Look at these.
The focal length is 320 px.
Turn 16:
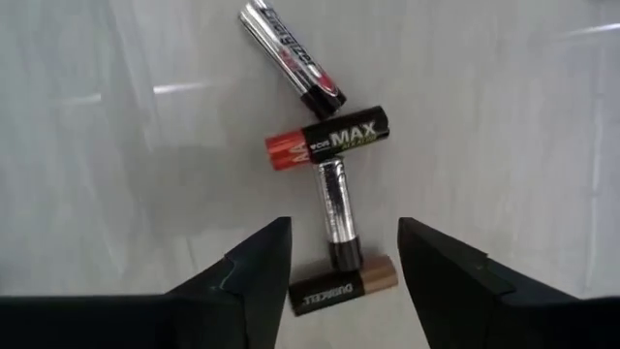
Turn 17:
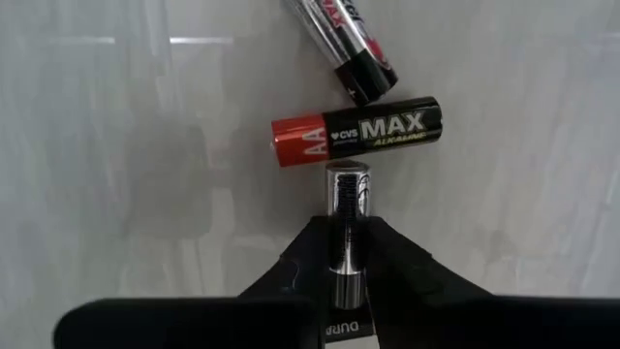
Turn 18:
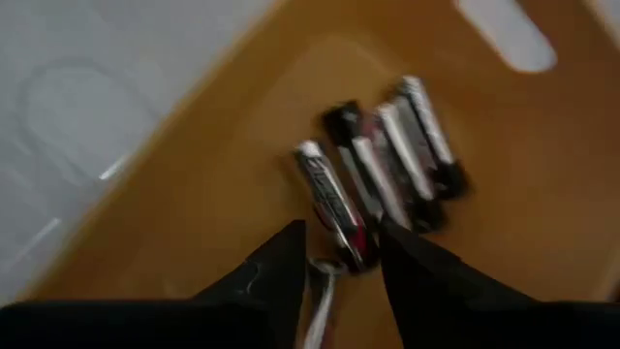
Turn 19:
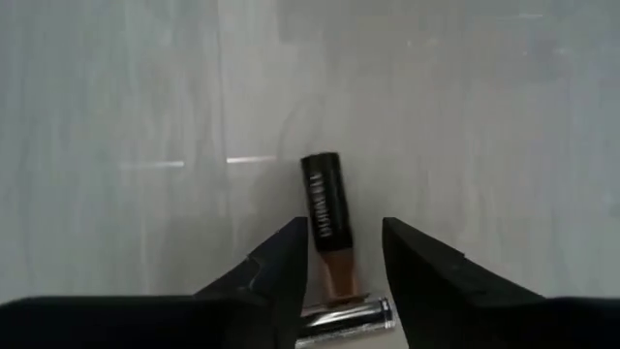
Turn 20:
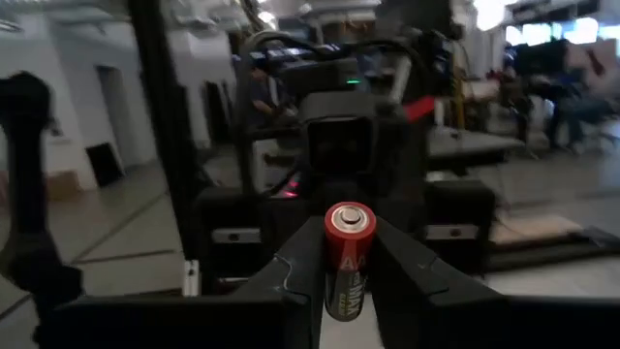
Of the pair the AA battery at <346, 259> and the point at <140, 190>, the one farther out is the point at <140, 190>.
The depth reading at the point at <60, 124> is four hundred fifty-five centimetres.
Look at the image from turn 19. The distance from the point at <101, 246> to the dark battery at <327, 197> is eight centimetres.
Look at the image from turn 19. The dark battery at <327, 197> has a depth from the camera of eleven centimetres.
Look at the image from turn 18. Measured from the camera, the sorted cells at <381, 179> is eleven centimetres away.
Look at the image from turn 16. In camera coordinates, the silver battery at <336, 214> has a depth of thirteen centimetres.
